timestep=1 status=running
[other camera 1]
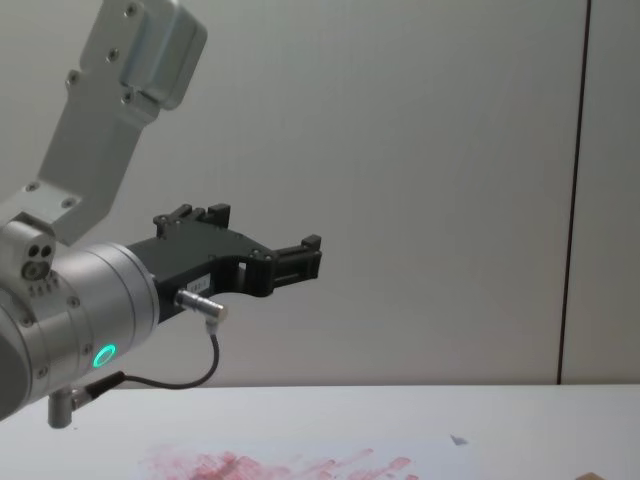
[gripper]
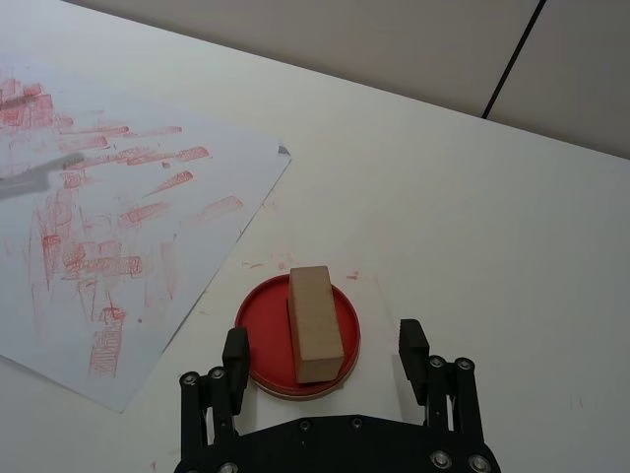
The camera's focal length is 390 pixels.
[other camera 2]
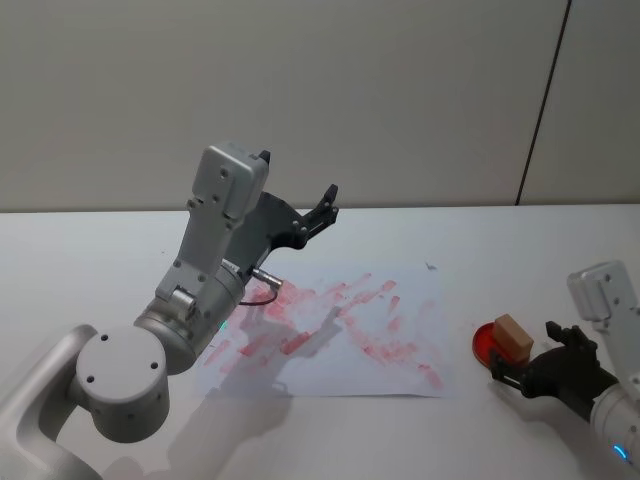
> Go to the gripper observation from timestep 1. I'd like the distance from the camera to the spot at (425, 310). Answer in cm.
23.7
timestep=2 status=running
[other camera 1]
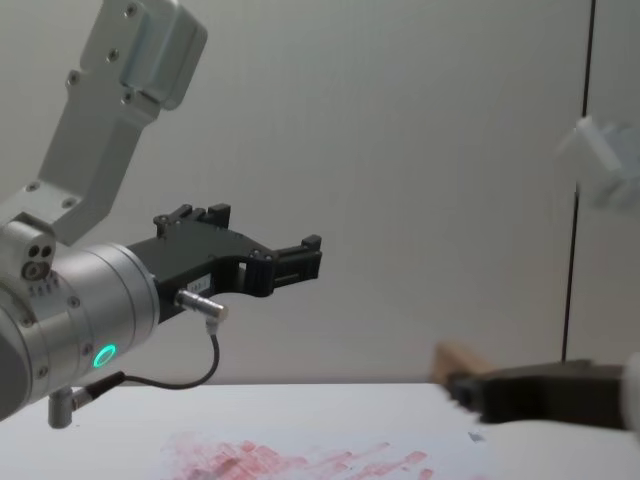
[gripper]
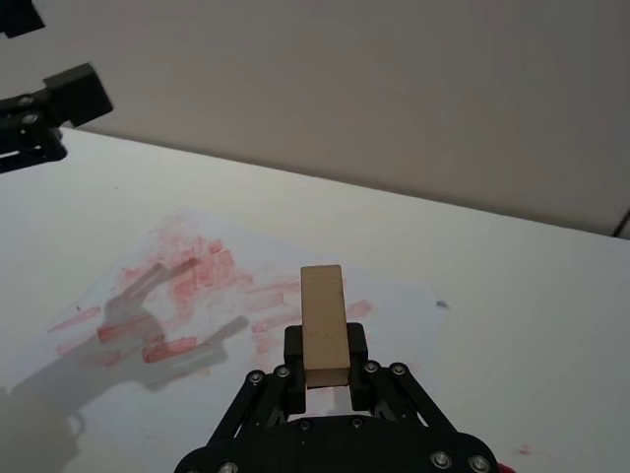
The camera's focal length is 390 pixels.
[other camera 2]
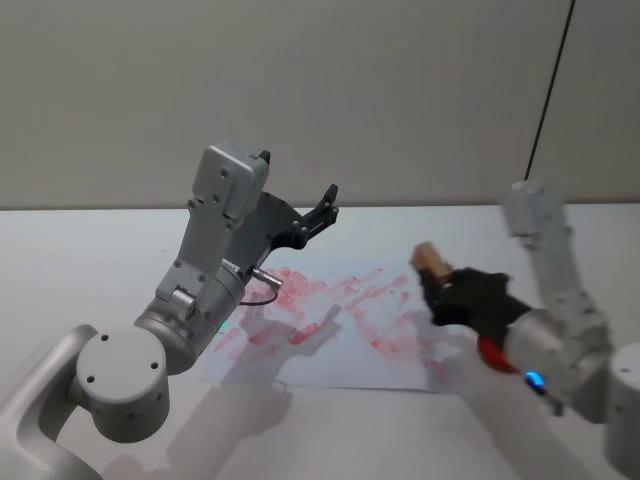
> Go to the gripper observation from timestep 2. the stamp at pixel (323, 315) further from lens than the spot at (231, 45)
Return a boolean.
False
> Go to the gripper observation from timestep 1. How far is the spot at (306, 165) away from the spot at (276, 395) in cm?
17.1
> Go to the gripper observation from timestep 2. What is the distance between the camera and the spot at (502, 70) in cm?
32.5
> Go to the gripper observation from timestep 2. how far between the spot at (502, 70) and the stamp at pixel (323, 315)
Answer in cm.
28.5
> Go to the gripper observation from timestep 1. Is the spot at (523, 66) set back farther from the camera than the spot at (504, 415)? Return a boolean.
True
